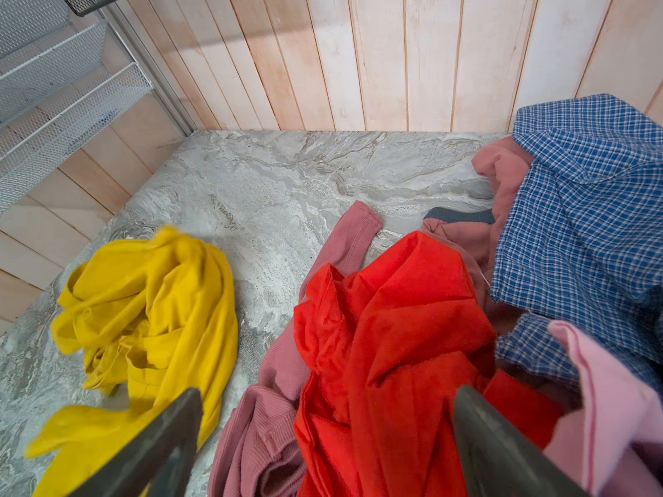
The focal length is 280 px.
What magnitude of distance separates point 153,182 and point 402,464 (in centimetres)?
65.6

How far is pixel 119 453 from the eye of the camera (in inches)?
2.60

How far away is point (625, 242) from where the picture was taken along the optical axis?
0.208m

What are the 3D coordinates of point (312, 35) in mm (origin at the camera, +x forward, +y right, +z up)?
(428, -30, 312)

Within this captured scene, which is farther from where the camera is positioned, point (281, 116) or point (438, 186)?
point (281, 116)

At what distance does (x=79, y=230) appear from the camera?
0.576 m

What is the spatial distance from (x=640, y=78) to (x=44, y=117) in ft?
2.880

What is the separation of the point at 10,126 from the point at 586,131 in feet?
2.672

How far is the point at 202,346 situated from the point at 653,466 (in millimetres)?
315

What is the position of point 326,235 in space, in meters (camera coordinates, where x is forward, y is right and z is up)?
(0.374, -0.008, 0.016)

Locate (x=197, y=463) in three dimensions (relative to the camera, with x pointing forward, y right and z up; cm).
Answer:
(26.2, -12.6, -18.9)

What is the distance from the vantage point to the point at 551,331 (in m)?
0.139

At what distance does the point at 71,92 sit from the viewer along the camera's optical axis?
1.664 feet

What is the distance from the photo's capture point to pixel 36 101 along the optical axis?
1.538 ft

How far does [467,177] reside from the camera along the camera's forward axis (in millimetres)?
363

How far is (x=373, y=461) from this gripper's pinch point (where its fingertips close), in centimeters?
7.9

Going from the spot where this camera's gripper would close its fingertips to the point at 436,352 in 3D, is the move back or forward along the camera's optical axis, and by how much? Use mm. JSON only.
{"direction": "forward", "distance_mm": 78}

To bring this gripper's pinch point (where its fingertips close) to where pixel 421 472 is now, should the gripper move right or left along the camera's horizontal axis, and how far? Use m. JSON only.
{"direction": "right", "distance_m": 0.047}

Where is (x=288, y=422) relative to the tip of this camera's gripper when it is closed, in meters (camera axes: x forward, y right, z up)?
(0.107, -0.028, -0.069)

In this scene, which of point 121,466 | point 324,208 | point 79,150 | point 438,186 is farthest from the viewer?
point 79,150

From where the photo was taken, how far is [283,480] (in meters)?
0.200

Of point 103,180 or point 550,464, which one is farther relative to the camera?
point 103,180

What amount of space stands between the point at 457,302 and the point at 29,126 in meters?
0.712

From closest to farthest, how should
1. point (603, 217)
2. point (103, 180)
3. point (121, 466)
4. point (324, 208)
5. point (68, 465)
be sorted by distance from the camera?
point (121, 466), point (603, 217), point (68, 465), point (324, 208), point (103, 180)

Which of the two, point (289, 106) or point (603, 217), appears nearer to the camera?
point (603, 217)

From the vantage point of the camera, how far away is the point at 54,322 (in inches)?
13.05

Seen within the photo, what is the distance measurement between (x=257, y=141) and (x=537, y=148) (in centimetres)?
47.3
